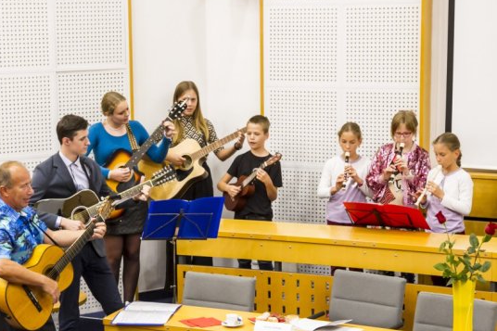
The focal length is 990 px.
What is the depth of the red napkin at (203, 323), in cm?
657.4
